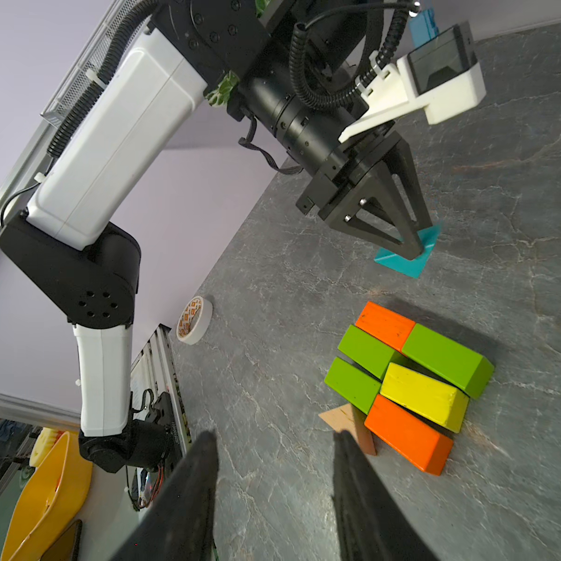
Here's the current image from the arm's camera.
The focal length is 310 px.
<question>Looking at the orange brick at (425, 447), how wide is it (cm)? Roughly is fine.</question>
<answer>about 3 centimeters</answer>
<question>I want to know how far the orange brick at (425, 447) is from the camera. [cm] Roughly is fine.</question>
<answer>about 24 centimeters</answer>
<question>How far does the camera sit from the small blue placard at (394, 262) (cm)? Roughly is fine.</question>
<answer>about 27 centimeters</answer>
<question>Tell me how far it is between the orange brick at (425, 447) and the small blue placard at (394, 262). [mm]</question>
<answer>about 138 millimeters</answer>
